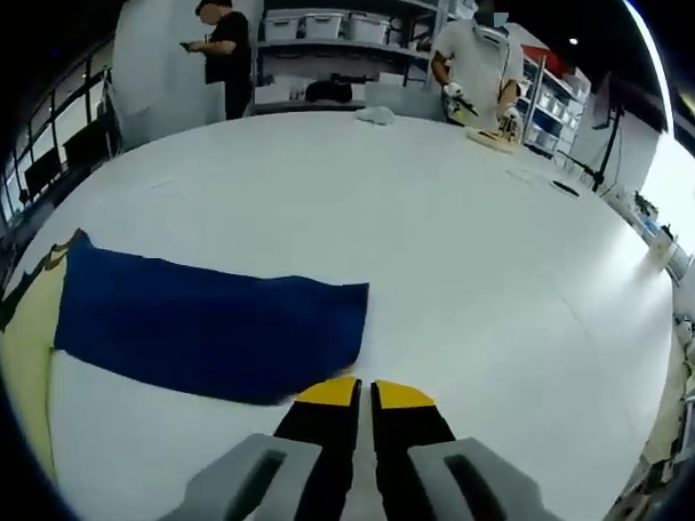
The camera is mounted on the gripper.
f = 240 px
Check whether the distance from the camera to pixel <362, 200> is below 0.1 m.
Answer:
no
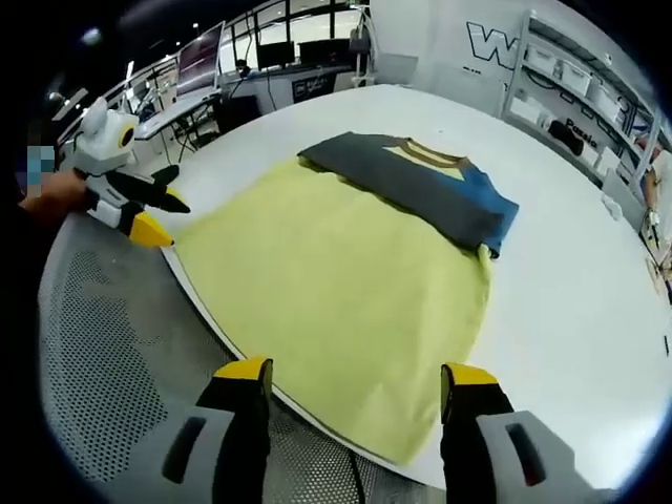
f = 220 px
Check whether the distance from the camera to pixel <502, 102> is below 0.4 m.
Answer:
no
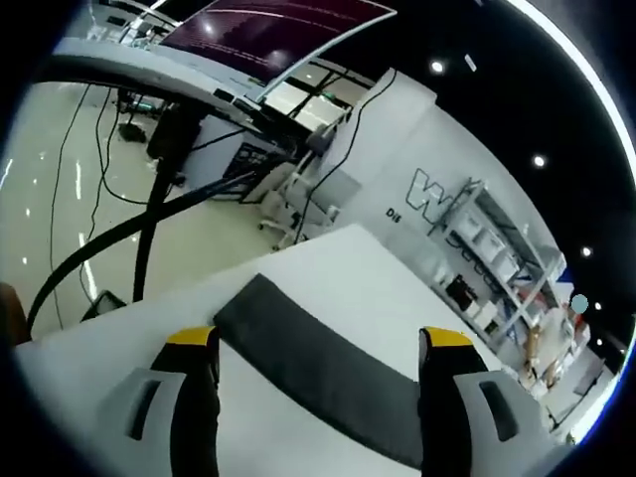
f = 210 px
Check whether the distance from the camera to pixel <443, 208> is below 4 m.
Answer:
yes
